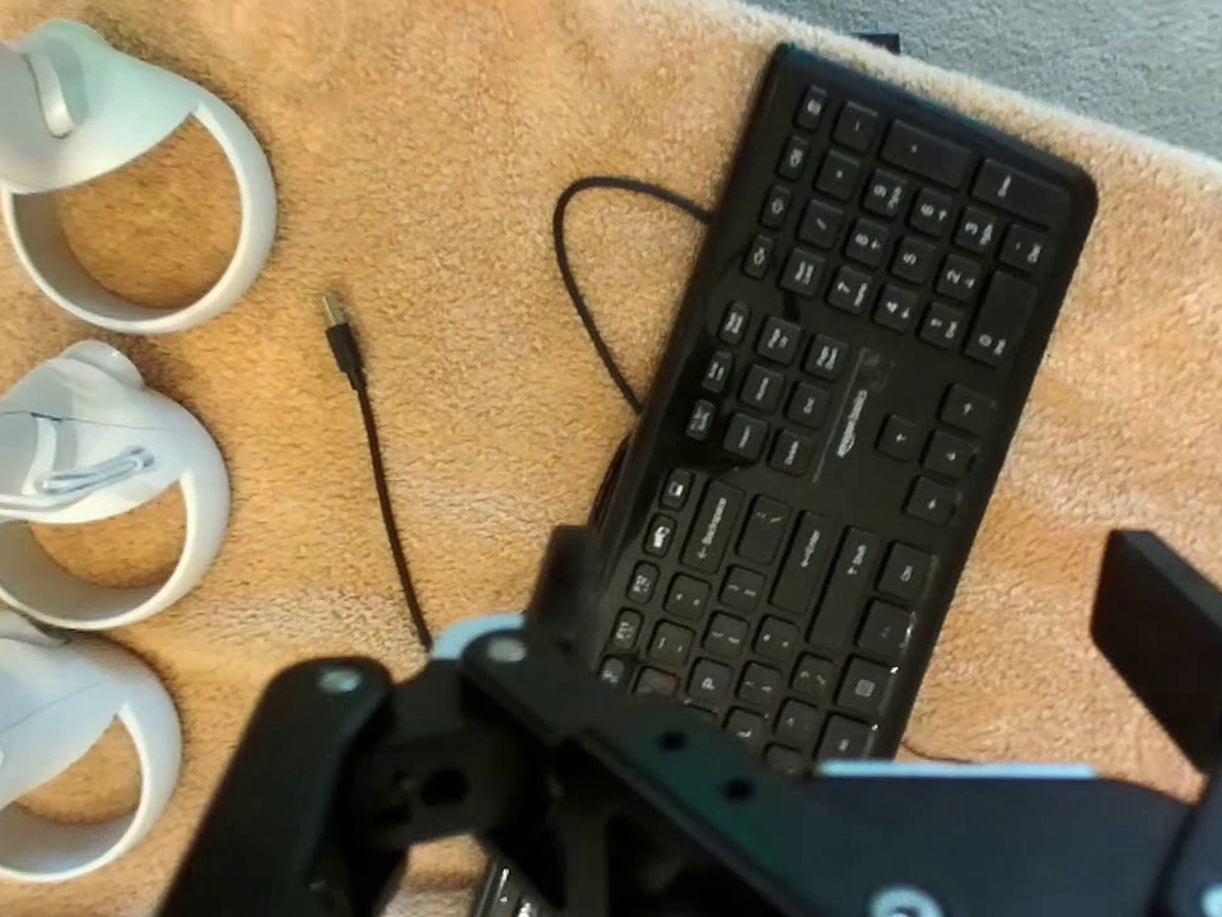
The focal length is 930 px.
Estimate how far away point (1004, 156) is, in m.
0.35
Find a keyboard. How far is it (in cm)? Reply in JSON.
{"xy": [803, 479], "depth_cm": 35.6}
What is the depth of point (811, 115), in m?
0.34
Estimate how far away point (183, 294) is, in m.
0.36
